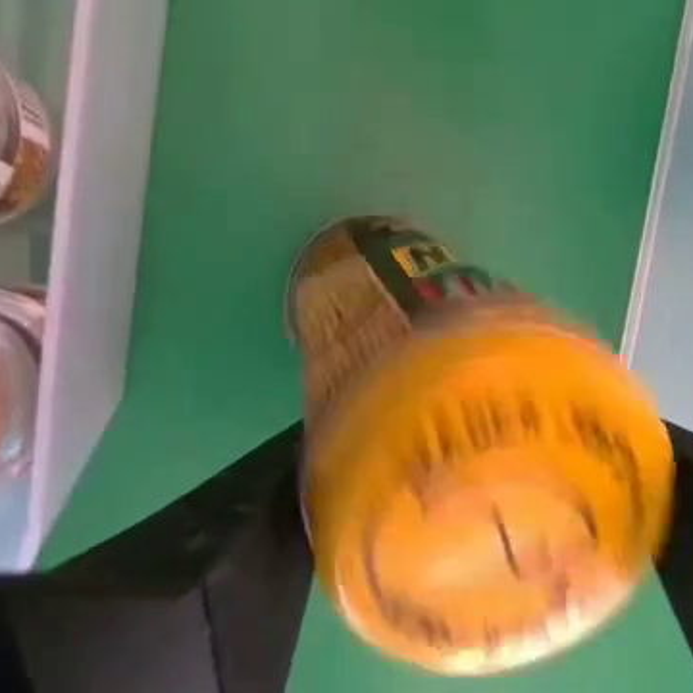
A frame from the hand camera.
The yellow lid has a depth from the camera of 0.078 metres.
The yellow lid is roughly 0.050 metres across.
